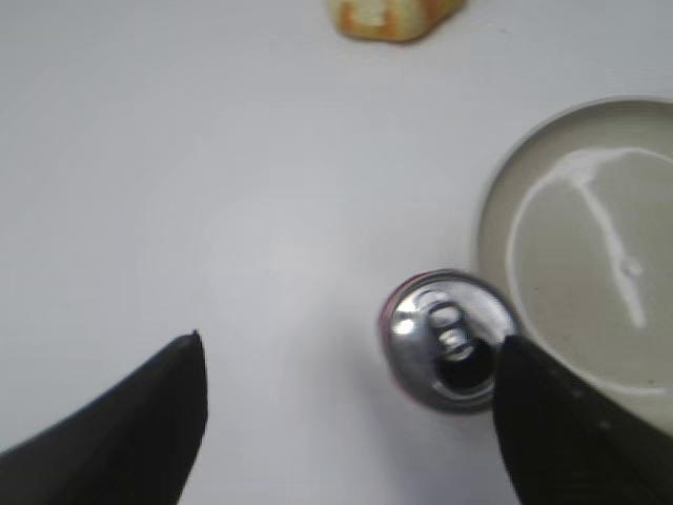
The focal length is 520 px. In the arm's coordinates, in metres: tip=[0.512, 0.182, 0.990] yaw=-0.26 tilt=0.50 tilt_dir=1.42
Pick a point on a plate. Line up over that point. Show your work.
Plate: pixel (589, 263)
Going straight down, the gripper lands at: (361, 325)
Error right in the image ≈ 0.139 m
Error up in the image ≈ 0.040 m
Image right, in the arm's axes = (cos(yaw), sin(yaw)) = (cos(-0.26), sin(-0.26)) = (0.966, -0.257)
Image up, in the arm's axes = (-sin(yaw), cos(yaw)) = (0.257, 0.966)
Move = error right × image right + error up × image up = 0.139 × (0.966, -0.257) + 0.040 × (0.257, 0.966) = (0.145, 0.003) m
Target = tip + move = (0.512, 0.182) + (0.145, 0.003) = (0.657, 0.185) m
Length of the move = √(0.145² + 0.003²) = 0.145 m
Lined up to begin with (within 0.02 m)? 0.145 ≥ 0.02, so no
